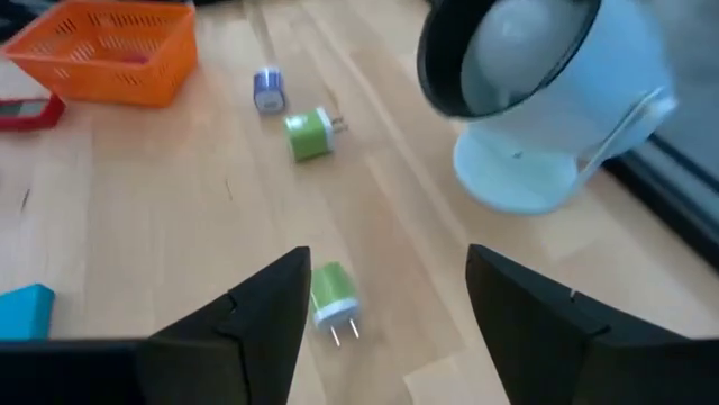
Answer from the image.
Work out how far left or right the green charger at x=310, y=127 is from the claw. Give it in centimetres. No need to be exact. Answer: 5 cm to the left
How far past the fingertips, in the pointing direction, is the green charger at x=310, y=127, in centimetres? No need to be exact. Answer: 22 cm
